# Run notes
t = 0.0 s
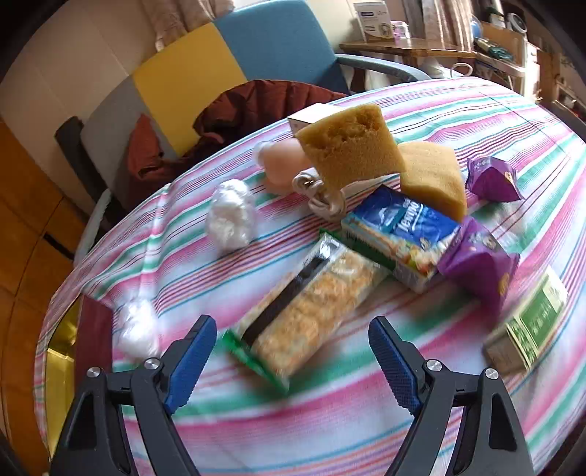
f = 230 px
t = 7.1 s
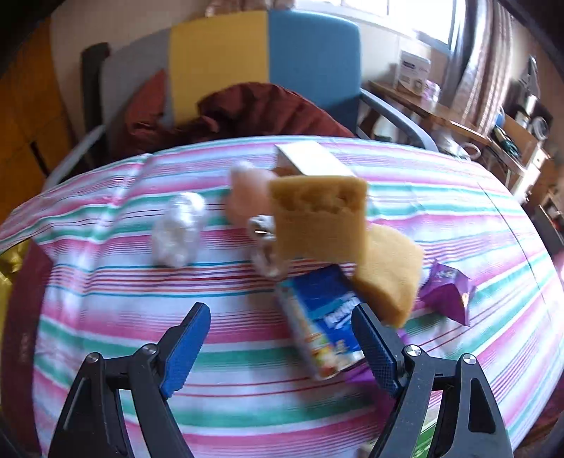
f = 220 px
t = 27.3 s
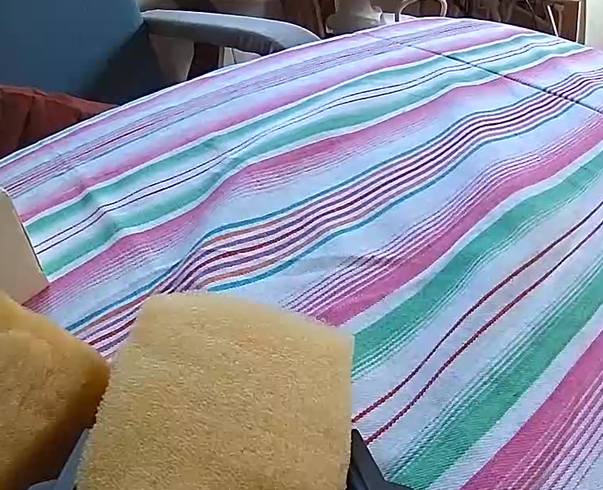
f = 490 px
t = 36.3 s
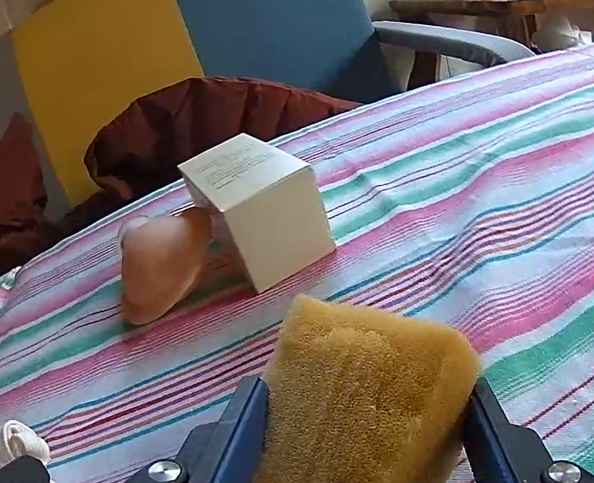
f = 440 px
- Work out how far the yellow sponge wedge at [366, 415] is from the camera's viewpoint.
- It's about 9.8cm away.
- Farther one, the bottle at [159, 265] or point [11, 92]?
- The farther one is point [11, 92].
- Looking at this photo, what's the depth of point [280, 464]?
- Close to 10.4cm.
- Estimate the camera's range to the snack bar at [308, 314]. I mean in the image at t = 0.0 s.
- I'd estimate 12.7cm.
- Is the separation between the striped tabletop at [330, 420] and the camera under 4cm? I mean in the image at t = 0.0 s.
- No.
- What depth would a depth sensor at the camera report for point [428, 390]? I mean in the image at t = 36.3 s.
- Looks like 9.4cm.
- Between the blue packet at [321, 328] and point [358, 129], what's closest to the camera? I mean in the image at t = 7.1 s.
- the blue packet at [321, 328]
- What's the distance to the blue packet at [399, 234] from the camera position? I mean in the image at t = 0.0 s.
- The depth is 13.3cm.
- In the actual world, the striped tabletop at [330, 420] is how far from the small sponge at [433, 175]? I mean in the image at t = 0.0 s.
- 18.2cm or so.
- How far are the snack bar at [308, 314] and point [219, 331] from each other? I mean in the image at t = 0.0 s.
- Straight line: 8.0cm.
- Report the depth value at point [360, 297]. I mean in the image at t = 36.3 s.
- I'd say 19.5cm.
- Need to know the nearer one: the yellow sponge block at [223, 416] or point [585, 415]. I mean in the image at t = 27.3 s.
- The yellow sponge block at [223, 416], I think.
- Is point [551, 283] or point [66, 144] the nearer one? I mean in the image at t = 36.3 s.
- Point [551, 283] is nearer the lens.
